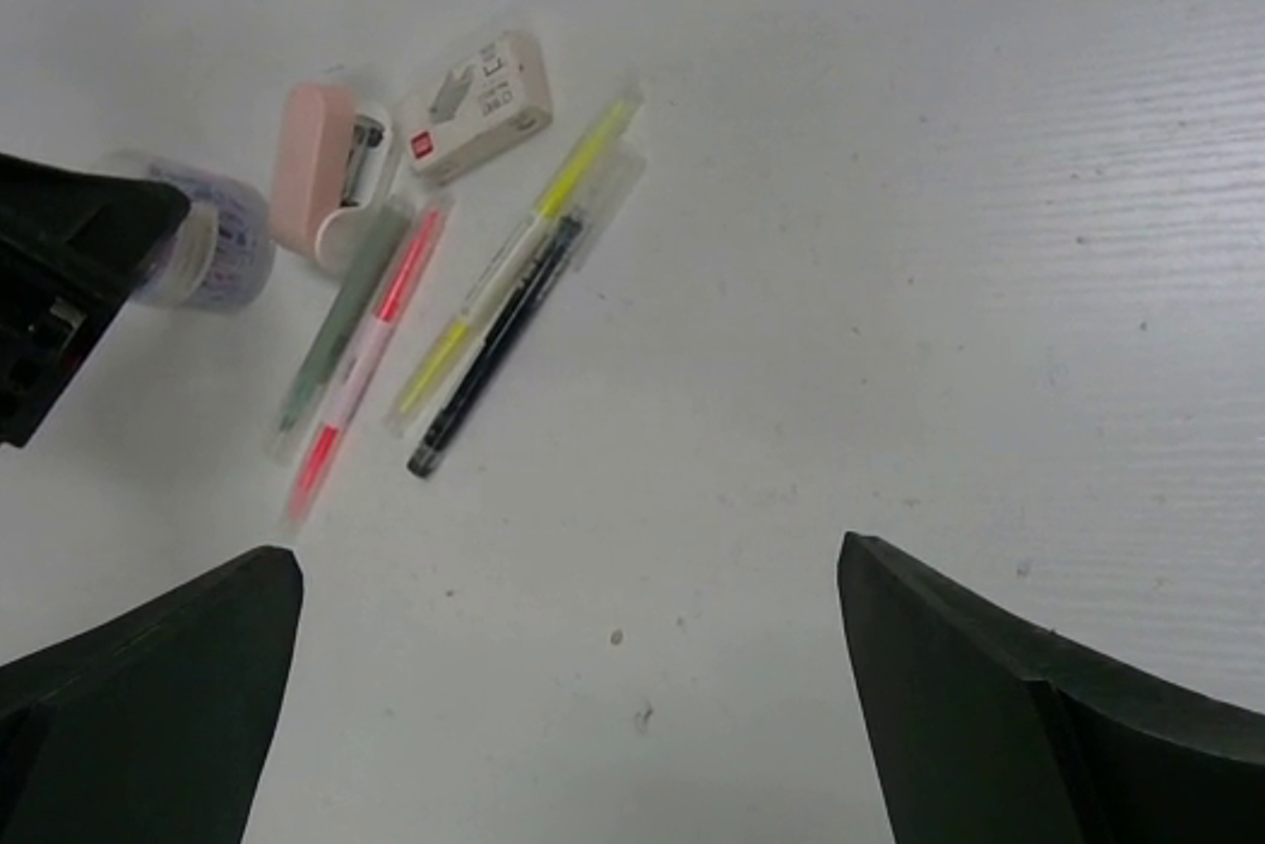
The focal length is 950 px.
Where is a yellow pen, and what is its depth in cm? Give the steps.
Pixel: (491, 287)
Edges: (392, 429), (637, 84)
Apparent size = sqrt((637 - 392)^2 + (429 - 84)^2) = 423 px
Real size ≈ 15.5 cm
Depth = focal length * real size / apparent size = 950 * 15.5 / 423 = 34.8 cm
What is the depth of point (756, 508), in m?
0.30
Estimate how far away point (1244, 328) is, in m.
0.24
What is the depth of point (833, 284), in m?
0.29
